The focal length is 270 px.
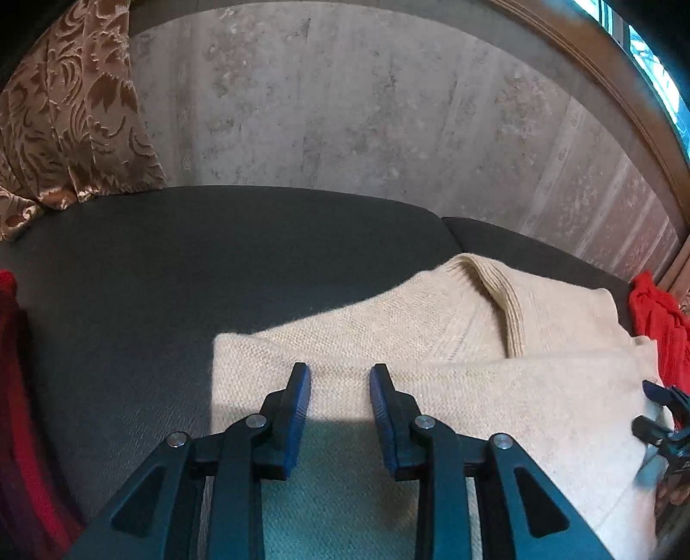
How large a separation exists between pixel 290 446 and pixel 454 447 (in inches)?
2.00

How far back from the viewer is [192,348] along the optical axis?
142mm

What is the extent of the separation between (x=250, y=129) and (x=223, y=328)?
0.259m

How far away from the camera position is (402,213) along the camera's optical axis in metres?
0.294

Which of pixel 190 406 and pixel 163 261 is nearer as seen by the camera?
pixel 190 406

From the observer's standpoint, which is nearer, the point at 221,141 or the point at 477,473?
the point at 477,473

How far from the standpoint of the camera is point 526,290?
0.550 feet

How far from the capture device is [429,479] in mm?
54

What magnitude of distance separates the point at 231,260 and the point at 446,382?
0.583 ft

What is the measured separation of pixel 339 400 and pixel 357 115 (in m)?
0.300

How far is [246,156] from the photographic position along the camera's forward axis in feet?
0.969

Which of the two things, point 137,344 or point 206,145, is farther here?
point 206,145

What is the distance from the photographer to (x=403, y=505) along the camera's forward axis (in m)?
0.080

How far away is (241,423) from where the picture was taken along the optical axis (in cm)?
7.5

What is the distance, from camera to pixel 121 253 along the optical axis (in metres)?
0.186

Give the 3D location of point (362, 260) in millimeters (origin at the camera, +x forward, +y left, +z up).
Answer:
(222, -18, 30)

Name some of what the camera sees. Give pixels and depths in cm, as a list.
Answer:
- cream sweater [431,344]: 14.7 cm
- wall [345,107]: 25.3 cm

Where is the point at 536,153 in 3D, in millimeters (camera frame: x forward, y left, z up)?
(256, -277, 203)
